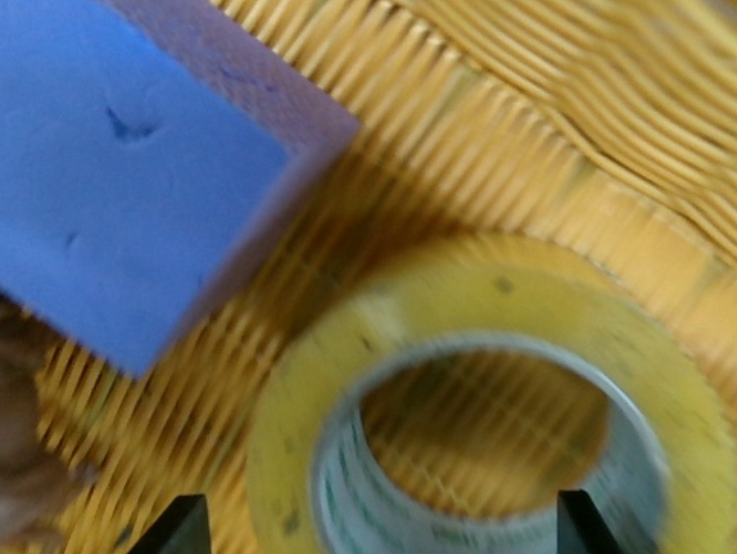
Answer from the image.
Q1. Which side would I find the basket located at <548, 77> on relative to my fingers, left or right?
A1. right

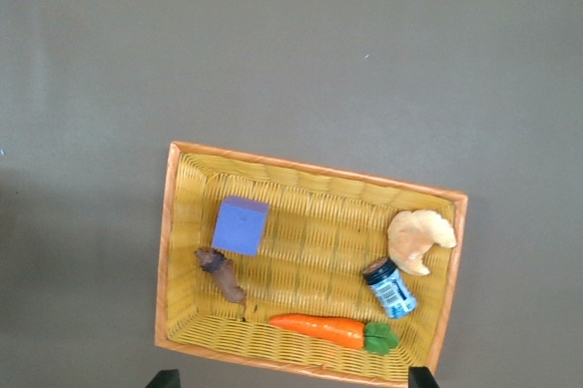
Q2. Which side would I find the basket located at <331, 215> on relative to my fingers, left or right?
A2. right

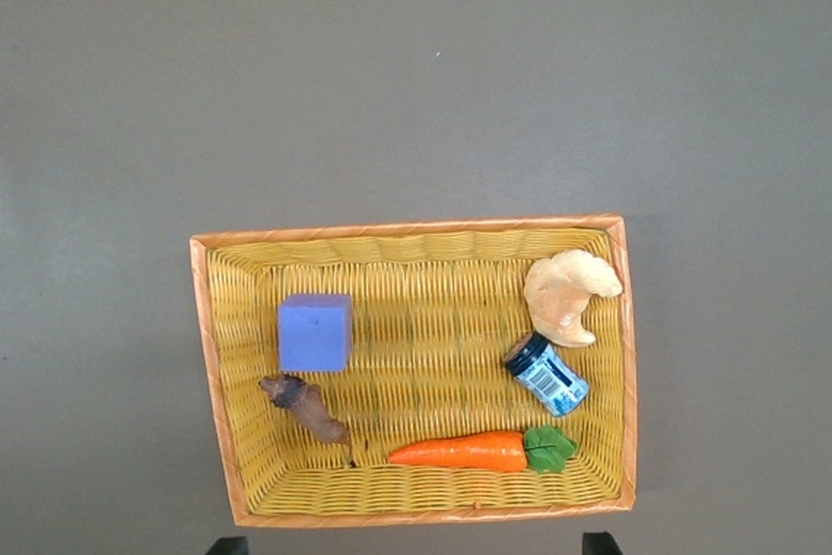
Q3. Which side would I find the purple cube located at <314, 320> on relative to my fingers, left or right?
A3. left

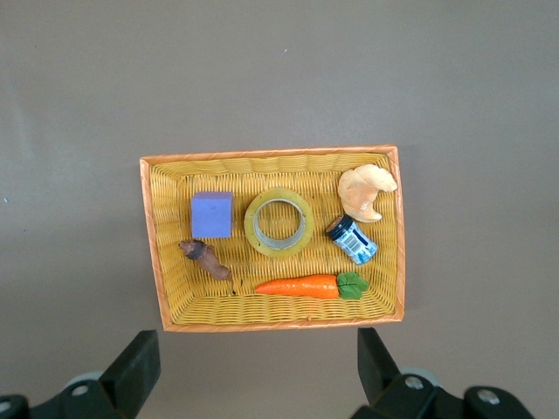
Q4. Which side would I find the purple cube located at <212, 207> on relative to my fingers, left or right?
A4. left

